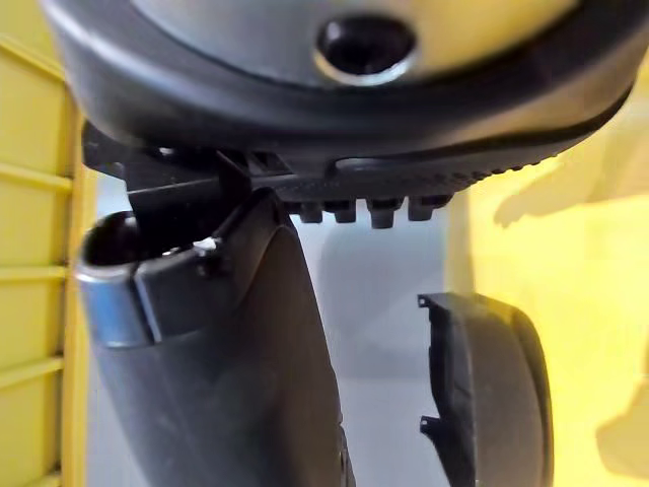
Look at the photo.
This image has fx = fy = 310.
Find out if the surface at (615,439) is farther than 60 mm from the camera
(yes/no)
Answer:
yes
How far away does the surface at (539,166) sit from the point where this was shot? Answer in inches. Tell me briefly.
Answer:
The surface at (539,166) is at a depth of 6.2 in.
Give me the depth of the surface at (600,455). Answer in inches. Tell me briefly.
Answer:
Measured from the camera, the surface at (600,455) is 4.7 in away.
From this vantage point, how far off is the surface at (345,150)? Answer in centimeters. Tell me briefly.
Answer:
The surface at (345,150) appears at a camera distance of 6.0 cm.
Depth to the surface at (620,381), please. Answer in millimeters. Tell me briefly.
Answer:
In camera coordinates, the surface at (620,381) has a depth of 110 mm.
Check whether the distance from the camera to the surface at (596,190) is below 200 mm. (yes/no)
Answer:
yes
